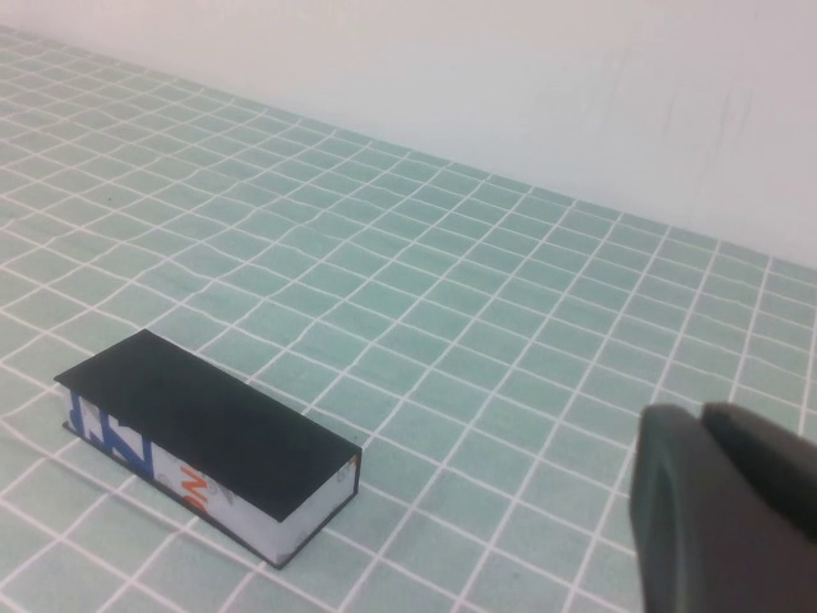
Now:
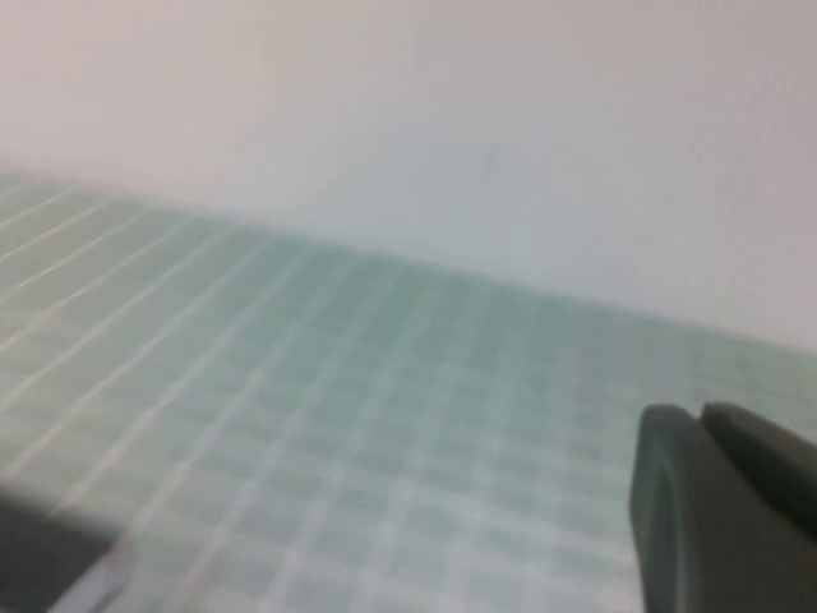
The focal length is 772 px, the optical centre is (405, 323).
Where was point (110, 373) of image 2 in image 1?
[345, 296]
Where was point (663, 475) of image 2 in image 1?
on the gripper
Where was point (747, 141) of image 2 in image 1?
out of view
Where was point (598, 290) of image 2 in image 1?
out of view
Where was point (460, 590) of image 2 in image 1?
hidden
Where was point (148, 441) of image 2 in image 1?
[377, 364]
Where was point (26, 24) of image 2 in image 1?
out of view
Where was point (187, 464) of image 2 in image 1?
[412, 391]
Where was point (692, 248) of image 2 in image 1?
out of view
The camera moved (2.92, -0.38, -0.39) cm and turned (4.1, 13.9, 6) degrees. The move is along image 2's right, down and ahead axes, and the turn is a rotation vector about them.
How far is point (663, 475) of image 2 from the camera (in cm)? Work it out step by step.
Match in image 1: it moves with the camera, so can't triangulate
Depth by eye ≈ 10.6 cm
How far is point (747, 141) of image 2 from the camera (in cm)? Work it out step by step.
Match in image 1: out of view, so can't triangulate
Depth by eye ≈ 69.3 cm
